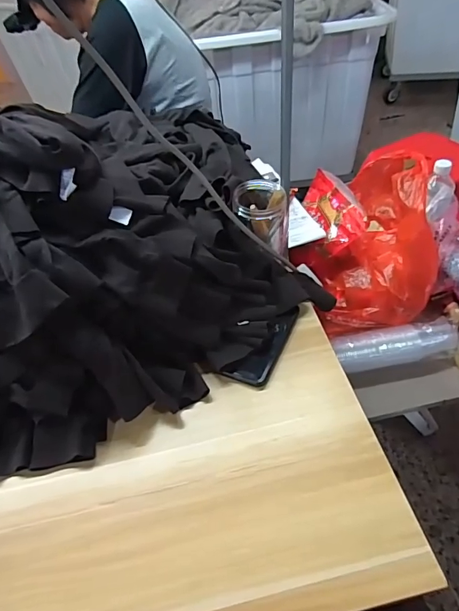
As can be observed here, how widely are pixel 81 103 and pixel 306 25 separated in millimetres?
810

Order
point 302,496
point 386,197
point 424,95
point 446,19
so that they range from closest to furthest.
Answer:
point 302,496
point 386,197
point 446,19
point 424,95

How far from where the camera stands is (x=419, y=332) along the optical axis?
735 mm

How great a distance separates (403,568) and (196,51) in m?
1.120

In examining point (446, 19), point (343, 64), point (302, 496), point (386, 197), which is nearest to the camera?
point (302, 496)

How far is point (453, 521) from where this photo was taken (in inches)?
41.29

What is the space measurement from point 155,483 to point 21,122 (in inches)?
18.00

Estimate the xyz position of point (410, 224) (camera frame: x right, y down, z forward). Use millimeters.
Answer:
(319, -143, 739)

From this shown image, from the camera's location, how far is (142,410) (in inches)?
21.32

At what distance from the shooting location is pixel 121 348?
0.530 metres

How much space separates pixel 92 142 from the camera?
773 mm

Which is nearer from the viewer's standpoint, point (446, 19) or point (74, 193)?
point (74, 193)

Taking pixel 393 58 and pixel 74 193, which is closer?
pixel 74 193

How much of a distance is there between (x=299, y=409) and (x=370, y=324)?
0.302 metres

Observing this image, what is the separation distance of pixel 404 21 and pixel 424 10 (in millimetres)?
122

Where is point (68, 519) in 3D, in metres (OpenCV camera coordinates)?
(-0.183, 0.243, 0.482)

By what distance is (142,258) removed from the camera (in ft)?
1.717

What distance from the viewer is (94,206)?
1.755 ft

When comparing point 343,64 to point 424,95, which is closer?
point 343,64

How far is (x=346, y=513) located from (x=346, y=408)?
12.4cm

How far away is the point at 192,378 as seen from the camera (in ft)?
1.850

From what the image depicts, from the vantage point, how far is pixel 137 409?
540 millimetres

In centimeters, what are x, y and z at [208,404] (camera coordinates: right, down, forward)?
(-2.8, 13.4, 56.9)
